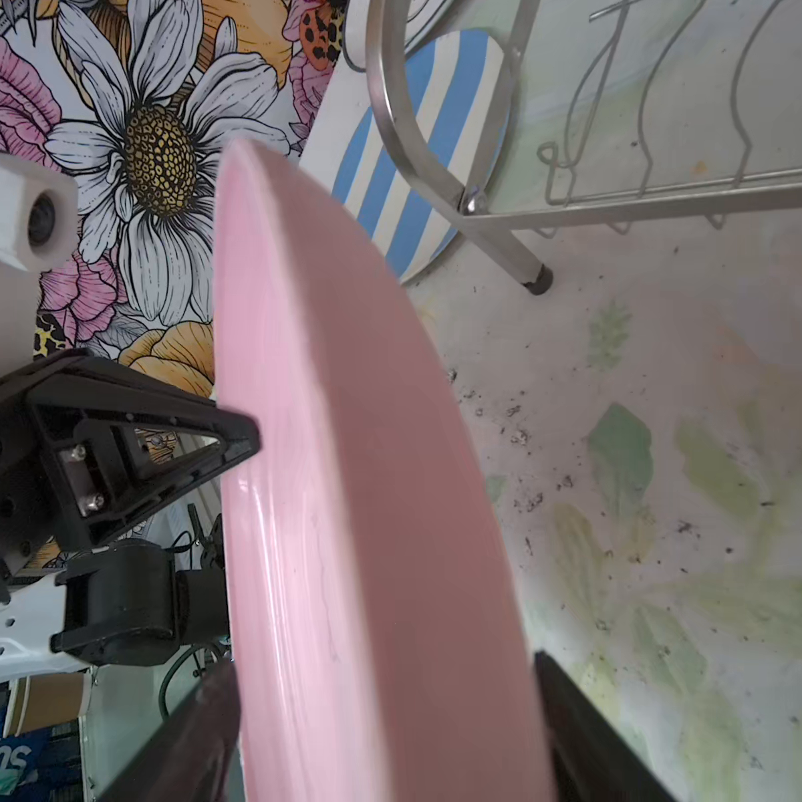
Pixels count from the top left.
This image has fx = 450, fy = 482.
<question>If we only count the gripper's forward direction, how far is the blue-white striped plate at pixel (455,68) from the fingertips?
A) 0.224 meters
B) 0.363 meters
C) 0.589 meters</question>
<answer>B</answer>
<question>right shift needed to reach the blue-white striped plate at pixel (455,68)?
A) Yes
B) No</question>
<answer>A</answer>
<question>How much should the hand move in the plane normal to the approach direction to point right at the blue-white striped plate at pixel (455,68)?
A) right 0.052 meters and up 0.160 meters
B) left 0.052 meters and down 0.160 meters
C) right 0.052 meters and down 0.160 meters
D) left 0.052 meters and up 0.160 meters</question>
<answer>A</answer>
